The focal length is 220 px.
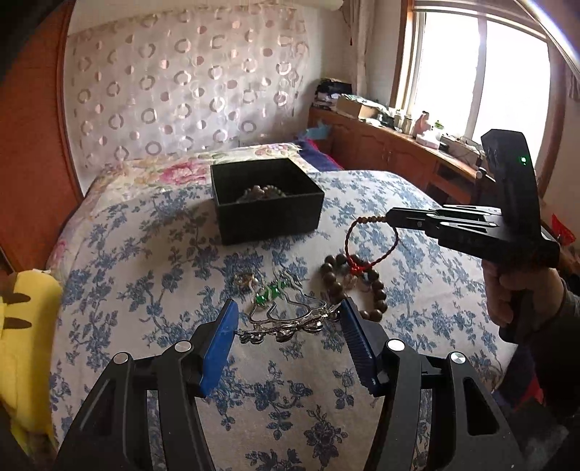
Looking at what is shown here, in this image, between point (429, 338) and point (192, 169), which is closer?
point (429, 338)

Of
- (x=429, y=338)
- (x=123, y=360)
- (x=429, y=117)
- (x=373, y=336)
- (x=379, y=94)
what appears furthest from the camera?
(x=379, y=94)

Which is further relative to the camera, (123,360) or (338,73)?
(338,73)

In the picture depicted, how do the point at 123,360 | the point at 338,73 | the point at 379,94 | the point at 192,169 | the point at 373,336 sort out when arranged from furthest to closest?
the point at 338,73, the point at 379,94, the point at 192,169, the point at 373,336, the point at 123,360

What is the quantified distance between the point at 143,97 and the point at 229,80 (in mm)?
797

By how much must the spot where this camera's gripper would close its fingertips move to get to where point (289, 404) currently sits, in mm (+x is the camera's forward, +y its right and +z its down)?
(7, 0, 85)

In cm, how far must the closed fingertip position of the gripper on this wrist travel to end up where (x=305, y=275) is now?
11.0

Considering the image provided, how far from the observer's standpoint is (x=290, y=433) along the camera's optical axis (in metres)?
0.119

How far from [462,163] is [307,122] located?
1.633 metres

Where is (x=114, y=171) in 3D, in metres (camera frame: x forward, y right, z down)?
(0.965, -1.043, -0.449)

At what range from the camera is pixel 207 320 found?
18.6 cm

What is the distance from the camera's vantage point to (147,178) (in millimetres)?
1011

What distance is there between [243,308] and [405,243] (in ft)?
0.798

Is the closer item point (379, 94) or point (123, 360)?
point (123, 360)

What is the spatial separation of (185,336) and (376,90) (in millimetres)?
2395

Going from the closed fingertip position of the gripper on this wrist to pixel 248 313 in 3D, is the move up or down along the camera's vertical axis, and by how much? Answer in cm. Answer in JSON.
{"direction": "down", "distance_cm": 2.7}

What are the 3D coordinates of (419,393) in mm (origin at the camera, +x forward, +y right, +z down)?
(49, 40, 45)

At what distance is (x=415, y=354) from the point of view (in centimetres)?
6.7

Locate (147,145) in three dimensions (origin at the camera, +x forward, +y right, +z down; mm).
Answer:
(1593, -1311, -928)

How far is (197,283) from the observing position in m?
0.216

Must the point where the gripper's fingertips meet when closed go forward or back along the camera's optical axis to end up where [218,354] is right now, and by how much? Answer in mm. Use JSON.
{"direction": "back", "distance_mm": 48}

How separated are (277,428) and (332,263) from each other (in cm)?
17.5

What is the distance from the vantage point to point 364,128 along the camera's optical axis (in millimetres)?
1526

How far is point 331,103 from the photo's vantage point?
184.6cm

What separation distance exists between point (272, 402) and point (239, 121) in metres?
2.226

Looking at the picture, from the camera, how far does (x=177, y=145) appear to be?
1740mm

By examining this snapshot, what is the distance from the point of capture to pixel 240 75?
1.560 meters
